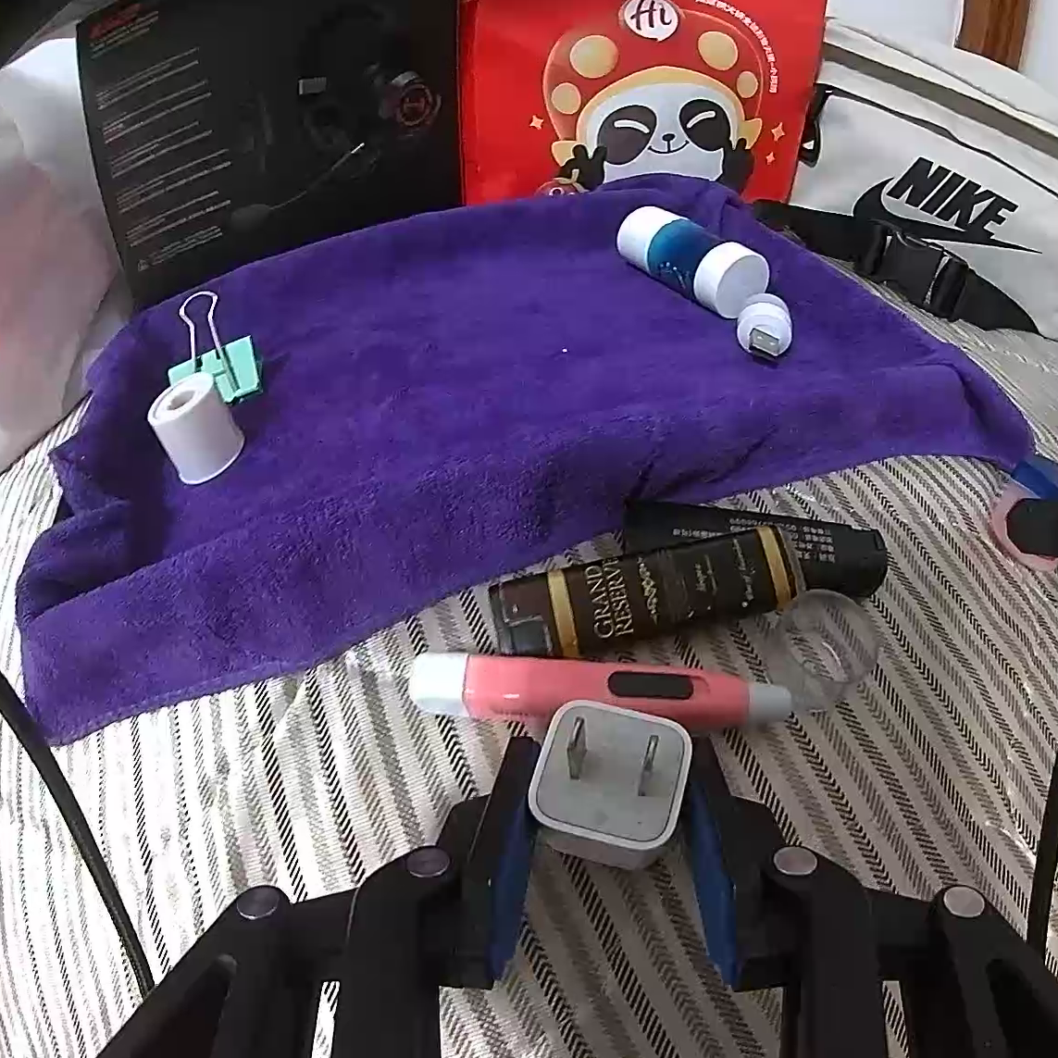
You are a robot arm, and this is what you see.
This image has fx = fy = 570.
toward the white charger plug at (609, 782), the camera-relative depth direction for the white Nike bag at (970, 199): closer
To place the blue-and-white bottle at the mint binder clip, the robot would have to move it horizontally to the left in the image.
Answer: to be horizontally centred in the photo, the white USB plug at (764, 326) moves left.
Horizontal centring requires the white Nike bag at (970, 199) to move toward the left.
